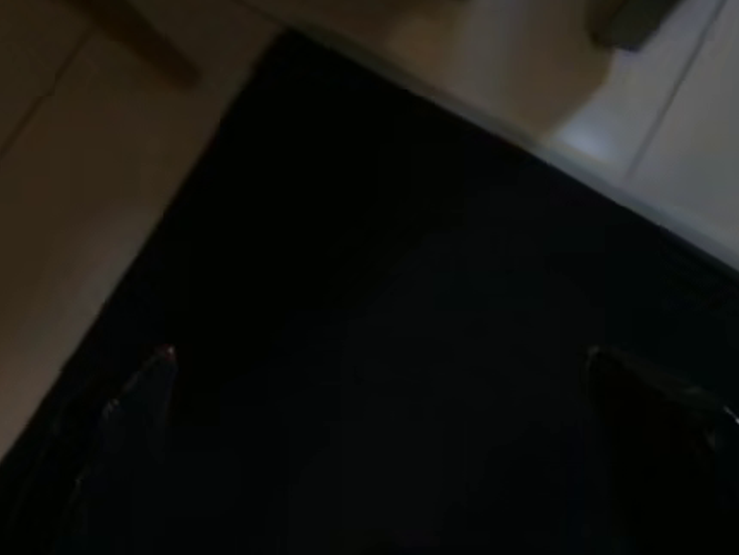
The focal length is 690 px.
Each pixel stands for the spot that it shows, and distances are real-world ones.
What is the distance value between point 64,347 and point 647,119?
64.1cm

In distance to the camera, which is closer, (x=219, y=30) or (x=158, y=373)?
(x=158, y=373)

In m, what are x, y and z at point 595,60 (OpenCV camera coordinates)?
(0.235, -0.225, 0.732)

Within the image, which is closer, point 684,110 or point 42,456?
point 42,456

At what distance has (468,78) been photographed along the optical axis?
2.396 feet

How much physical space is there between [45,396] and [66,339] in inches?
2.37

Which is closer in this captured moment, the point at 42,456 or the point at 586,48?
the point at 42,456

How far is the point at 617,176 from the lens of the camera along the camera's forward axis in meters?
0.711

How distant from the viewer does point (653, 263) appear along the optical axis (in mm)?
693

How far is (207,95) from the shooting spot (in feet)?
2.396

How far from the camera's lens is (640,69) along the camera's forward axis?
732mm

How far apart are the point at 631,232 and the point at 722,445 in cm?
66.4

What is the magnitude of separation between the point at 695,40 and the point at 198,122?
0.528 meters

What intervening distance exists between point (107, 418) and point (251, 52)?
2.364 ft

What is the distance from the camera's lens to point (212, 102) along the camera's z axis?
2.390 ft

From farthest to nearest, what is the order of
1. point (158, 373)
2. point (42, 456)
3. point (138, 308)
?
point (138, 308) > point (158, 373) > point (42, 456)

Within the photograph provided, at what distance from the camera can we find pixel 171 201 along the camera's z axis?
0.708 m

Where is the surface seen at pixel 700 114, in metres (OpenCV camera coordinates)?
(0.339, -0.167, 0.724)

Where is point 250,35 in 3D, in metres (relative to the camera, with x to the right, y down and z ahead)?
(-0.130, -0.264, 0.748)

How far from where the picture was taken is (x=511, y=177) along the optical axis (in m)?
0.710

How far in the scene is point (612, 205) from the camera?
70.5 centimetres

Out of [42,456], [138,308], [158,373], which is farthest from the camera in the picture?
[138,308]

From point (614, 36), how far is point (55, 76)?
593 mm
